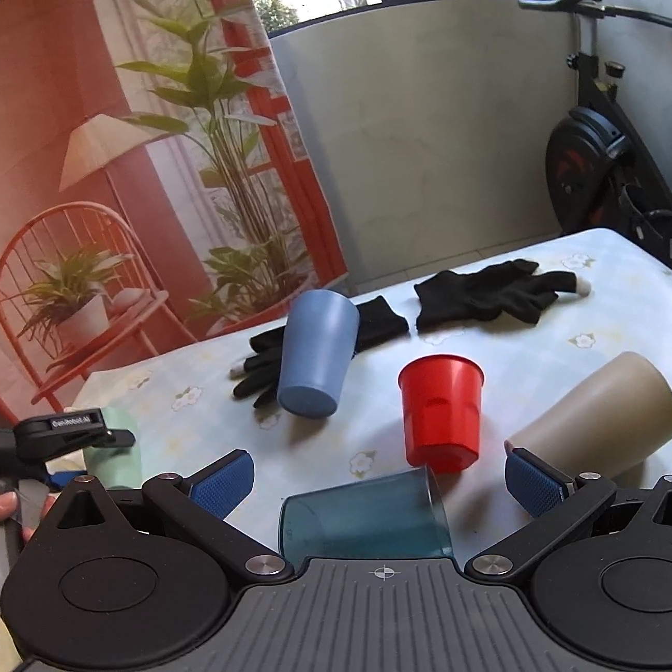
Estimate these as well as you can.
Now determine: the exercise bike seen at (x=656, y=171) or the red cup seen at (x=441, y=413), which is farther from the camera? exercise bike
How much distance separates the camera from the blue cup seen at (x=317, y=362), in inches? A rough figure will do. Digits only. 13
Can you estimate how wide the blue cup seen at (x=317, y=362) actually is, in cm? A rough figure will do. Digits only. 6
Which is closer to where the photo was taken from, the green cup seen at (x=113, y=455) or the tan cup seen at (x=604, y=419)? tan cup
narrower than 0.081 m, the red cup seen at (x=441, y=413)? yes
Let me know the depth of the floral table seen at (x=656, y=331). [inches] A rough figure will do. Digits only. 12
